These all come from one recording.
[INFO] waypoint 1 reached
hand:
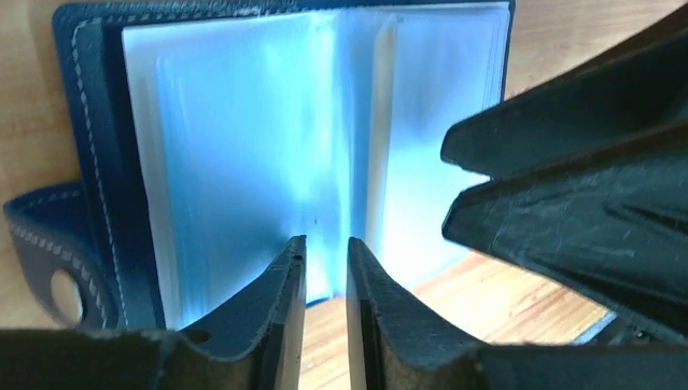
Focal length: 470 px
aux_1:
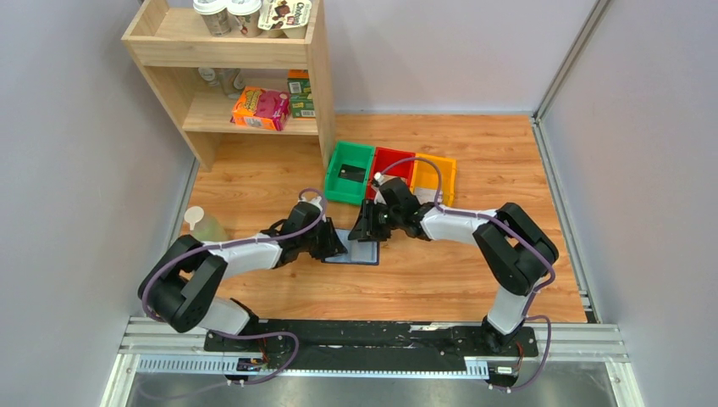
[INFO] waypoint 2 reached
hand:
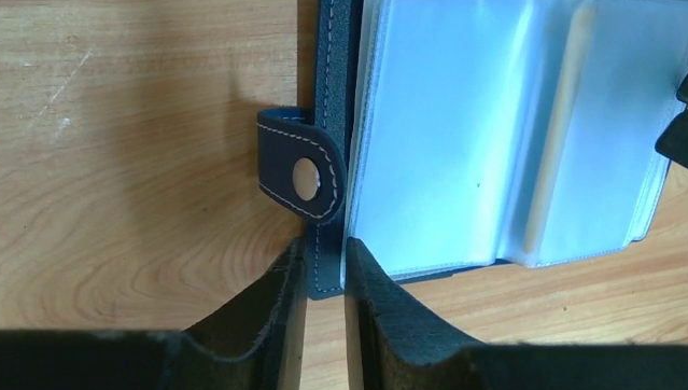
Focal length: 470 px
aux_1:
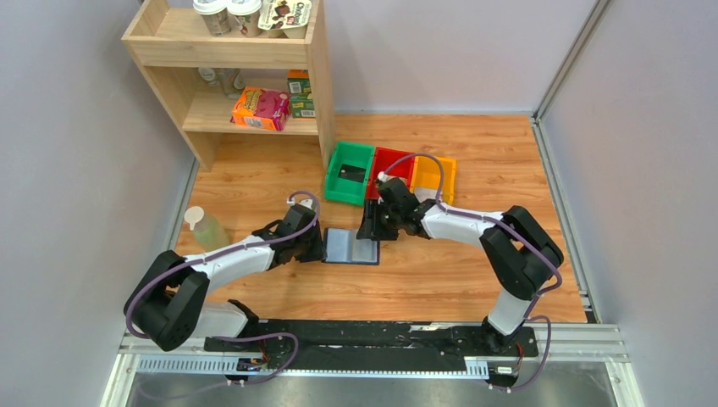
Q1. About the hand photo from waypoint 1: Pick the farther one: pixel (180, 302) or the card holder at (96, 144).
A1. Pixel (180, 302).

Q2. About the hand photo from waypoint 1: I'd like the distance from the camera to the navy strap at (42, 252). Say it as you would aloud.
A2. Ten centimetres.

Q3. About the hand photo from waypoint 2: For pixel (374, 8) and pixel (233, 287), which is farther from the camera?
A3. Pixel (233, 287).

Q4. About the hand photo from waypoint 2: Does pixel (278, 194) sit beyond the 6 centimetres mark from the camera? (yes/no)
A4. Yes.

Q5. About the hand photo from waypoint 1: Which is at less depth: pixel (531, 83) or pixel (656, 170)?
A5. Pixel (656, 170).

